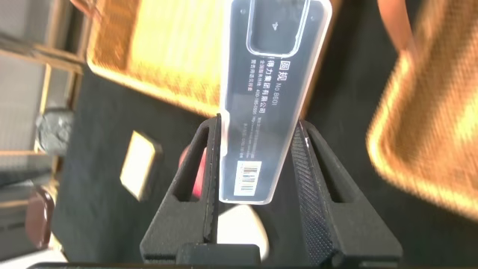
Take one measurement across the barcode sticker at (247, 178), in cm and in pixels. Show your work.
True size: about 1.2 cm
Opposite edges: (236, 177), (257, 179)
Size in pixels = sqrt((257 - 236)^2 + (179 - 177)^2) = 21 px
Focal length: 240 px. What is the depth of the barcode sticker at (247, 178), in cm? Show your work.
Distance from the camera = focal length * true size / size in pixels = 240 * 1.2 / 21 = 13.7 cm
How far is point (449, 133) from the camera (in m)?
0.199
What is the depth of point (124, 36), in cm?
43.6
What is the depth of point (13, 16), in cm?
132.0
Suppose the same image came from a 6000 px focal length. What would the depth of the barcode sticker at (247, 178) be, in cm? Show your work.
Distance from the camera = focal length * true size / size in pixels = 6000 * 1.2 / 21 = 342.9 cm
